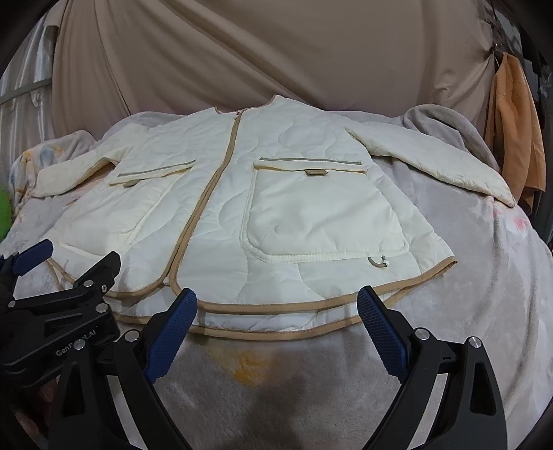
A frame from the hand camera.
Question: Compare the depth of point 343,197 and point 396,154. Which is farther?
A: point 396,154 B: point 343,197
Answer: A

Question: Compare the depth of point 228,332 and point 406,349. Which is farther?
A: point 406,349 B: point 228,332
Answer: B

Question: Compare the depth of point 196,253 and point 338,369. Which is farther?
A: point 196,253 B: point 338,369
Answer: A

